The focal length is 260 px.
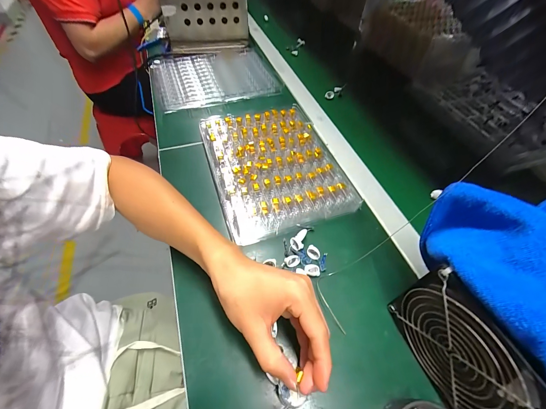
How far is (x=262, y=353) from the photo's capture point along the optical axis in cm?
22.0

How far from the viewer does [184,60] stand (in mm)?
612

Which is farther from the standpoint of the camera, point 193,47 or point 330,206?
point 193,47

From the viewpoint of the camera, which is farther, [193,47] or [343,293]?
[193,47]

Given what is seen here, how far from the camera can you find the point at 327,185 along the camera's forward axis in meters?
0.40

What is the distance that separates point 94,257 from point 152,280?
0.583 feet

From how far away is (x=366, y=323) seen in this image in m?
0.29

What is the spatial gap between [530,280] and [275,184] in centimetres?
28.5

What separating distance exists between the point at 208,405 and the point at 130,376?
22.2 cm

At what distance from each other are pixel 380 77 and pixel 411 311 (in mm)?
707

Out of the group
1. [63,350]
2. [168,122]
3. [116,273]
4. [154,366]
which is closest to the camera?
[63,350]

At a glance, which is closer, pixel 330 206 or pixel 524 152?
pixel 330 206

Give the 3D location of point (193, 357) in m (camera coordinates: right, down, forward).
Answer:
(-0.084, 0.161, 0.268)

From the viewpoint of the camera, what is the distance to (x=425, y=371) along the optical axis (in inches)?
10.43

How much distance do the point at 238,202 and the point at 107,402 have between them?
0.32m

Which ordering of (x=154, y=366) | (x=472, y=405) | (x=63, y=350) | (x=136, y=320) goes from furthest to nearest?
1. (x=136, y=320)
2. (x=154, y=366)
3. (x=63, y=350)
4. (x=472, y=405)

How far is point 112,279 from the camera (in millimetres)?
782

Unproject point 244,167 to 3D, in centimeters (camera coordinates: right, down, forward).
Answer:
(-4.5, -5.7, 39.7)

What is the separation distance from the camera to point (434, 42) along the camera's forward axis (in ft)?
1.89

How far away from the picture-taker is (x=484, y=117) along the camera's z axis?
49.5 cm

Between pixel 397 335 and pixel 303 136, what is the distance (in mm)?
321

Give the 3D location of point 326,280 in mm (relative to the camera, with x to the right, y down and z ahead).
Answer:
(68, 96, 322)

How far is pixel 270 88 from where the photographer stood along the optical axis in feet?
1.84
